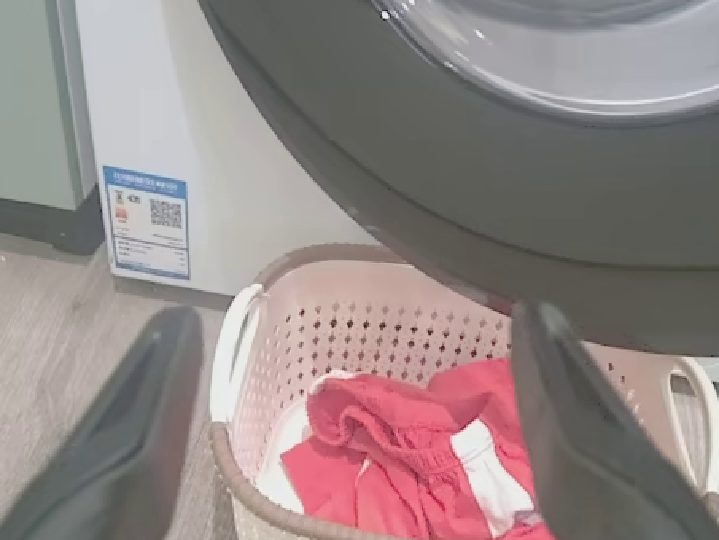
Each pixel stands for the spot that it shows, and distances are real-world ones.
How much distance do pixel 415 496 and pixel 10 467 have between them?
319mm

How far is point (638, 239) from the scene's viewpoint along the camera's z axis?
35.9 cm

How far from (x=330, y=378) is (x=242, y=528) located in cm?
15.4

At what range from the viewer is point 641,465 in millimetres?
69

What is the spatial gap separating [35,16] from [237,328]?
280 mm

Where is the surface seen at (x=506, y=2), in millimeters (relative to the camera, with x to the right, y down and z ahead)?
(97, -176, 512)

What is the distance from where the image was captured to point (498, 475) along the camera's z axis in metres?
0.488

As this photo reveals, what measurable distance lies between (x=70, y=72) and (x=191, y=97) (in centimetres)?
9.9

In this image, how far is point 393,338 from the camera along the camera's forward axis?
0.624 metres

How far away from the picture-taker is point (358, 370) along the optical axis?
63.1 centimetres

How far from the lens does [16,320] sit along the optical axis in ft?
2.354

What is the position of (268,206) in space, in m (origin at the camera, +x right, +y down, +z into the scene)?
(-0.073, -0.052, 0.635)

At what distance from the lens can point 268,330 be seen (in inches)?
22.35

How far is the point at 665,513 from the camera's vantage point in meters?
0.066

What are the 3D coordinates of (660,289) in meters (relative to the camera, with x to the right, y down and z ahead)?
(0.136, 0.008, 0.348)

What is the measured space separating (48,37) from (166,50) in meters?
0.094

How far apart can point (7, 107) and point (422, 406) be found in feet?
1.323

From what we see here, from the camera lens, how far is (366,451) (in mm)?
561
